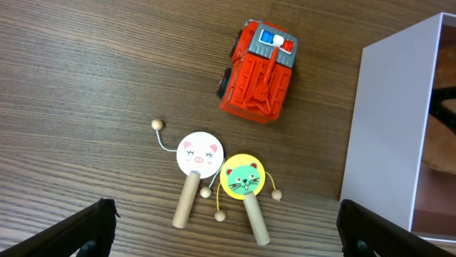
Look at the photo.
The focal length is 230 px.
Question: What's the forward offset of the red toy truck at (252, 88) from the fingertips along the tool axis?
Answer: ~12.1 cm

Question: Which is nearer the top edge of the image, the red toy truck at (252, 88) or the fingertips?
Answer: the red toy truck at (252, 88)

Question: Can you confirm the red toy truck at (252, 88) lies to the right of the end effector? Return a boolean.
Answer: true

